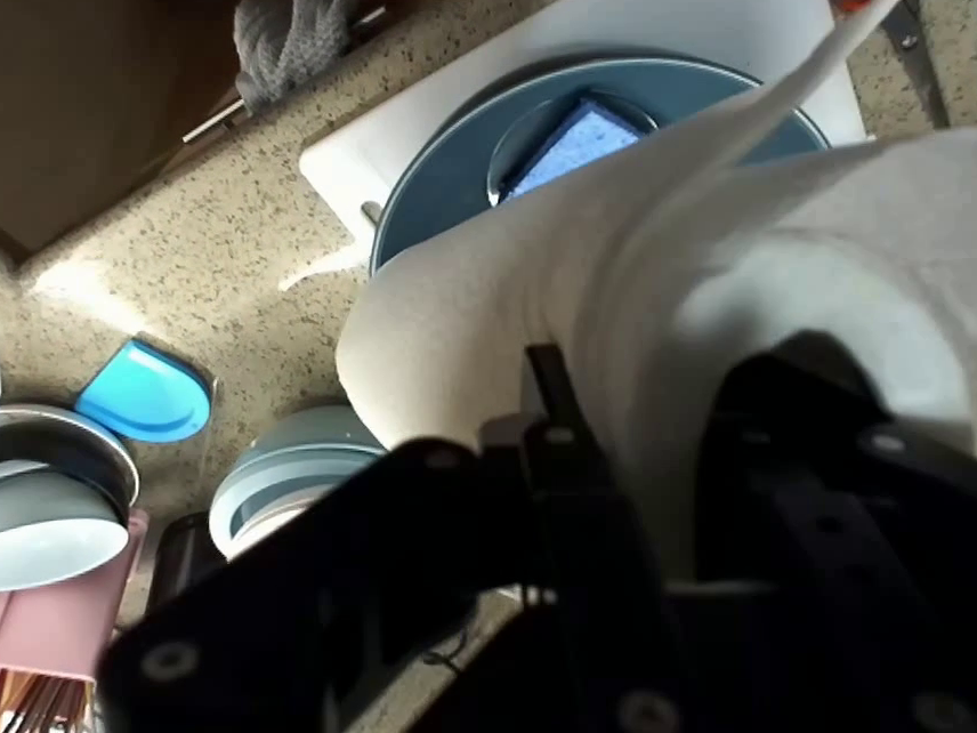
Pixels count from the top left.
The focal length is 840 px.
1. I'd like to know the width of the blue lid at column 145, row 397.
I'd estimate 0.104 metres.
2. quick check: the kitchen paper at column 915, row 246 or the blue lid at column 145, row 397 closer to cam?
The kitchen paper sits closer.
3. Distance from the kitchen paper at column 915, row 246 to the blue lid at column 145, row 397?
Roughly 0.713 metres.
